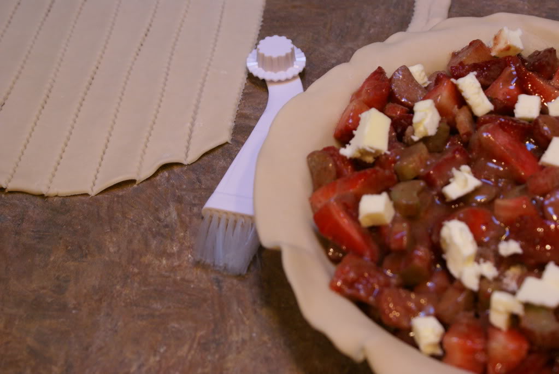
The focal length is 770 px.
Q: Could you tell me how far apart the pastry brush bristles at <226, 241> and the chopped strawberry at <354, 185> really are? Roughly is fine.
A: 10 centimetres
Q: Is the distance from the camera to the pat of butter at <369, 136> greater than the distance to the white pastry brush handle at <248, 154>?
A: No
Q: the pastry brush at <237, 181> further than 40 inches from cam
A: No
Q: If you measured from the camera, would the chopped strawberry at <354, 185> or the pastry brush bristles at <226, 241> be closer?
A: The chopped strawberry
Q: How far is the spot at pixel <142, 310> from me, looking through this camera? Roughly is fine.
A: 45 centimetres
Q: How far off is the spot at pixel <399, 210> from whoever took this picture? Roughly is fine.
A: 40 centimetres
